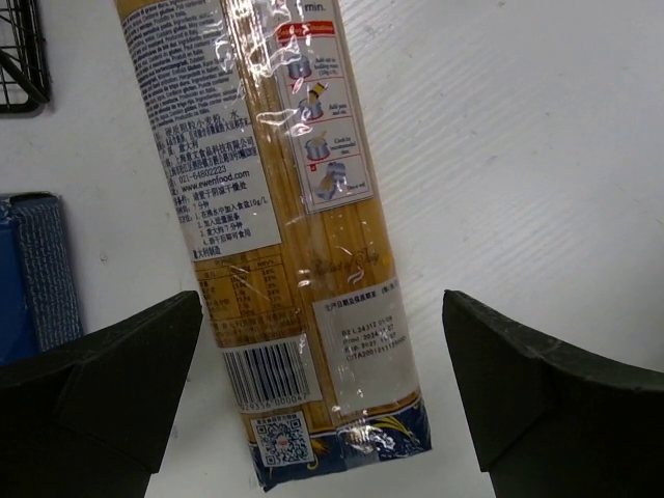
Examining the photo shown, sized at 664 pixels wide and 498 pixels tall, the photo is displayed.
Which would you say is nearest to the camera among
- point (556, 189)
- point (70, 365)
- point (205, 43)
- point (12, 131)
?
point (70, 365)

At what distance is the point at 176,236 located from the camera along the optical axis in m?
0.171

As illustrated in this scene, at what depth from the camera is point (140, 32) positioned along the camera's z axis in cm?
13.7

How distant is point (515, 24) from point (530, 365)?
154 millimetres

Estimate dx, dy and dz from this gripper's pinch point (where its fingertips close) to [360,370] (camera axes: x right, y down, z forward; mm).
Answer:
(16, 30, 12)

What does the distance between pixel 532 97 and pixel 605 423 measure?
0.157 meters

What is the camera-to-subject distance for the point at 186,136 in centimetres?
14.2

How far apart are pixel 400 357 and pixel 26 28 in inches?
7.47

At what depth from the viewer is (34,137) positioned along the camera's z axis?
0.159 metres

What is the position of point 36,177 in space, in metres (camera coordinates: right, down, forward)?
(-0.120, -0.031, 0.161)

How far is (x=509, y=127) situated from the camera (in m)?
0.178

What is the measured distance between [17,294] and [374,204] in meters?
0.128

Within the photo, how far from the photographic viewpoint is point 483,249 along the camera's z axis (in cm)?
18.6

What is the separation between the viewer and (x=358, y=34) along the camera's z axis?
16.6 cm

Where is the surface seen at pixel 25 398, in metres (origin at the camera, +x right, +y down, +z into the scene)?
(-0.052, 0.024, 0.067)

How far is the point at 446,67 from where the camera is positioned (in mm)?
171

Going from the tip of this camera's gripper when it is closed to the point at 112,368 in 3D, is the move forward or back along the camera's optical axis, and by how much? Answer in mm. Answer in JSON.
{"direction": "back", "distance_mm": 57}

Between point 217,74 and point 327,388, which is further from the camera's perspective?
point 327,388

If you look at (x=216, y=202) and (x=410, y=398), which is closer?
(x=216, y=202)

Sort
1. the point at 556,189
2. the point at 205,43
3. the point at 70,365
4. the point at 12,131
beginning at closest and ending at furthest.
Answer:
1. the point at 70,365
2. the point at 205,43
3. the point at 12,131
4. the point at 556,189

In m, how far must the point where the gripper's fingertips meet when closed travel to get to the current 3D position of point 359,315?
0.019

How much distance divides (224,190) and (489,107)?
119 millimetres

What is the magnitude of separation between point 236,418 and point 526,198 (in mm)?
168

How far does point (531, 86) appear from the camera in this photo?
177 mm

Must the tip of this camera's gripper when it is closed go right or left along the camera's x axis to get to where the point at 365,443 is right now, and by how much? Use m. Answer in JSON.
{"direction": "right", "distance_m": 0.019}

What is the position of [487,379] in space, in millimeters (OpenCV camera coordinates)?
(41, 33, 109)
